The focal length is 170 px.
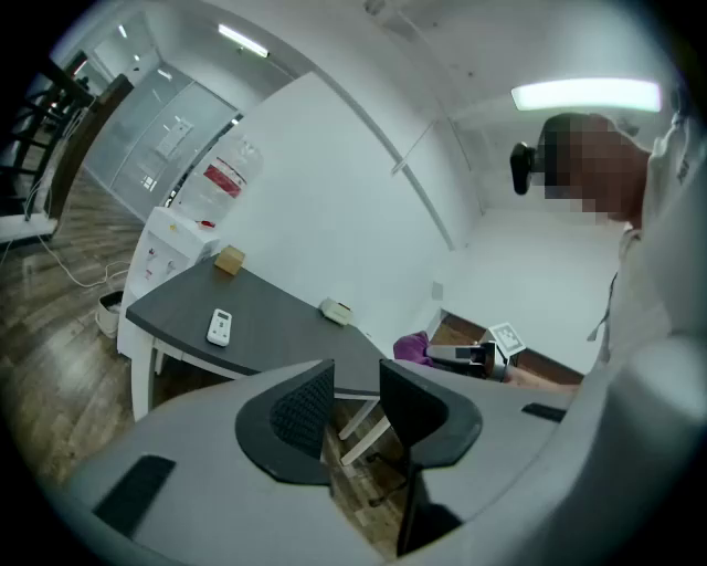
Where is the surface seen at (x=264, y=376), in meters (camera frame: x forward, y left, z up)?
(0.077, 0.051, -0.053)

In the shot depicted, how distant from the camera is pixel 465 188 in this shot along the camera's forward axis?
1717 millimetres

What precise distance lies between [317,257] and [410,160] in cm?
115.8

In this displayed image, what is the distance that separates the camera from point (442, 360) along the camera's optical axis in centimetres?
23.7

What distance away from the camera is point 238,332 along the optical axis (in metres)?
0.39

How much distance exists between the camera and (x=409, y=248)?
153.6 cm

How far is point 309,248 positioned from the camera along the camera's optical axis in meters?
1.09

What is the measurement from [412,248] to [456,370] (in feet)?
4.76

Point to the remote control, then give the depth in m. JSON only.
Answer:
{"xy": [219, 326], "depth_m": 0.321}

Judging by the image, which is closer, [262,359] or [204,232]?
[262,359]

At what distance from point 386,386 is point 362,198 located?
1.27 metres

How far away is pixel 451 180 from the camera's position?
1.55 meters

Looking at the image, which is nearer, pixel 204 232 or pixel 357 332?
pixel 204 232

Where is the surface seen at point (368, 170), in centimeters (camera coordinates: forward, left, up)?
(112.7, -8.5, 82.6)

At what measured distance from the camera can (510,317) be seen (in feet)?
4.22

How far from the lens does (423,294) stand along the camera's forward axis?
1.84 meters

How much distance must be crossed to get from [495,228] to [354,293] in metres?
2.10

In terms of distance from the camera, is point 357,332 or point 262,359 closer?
point 262,359
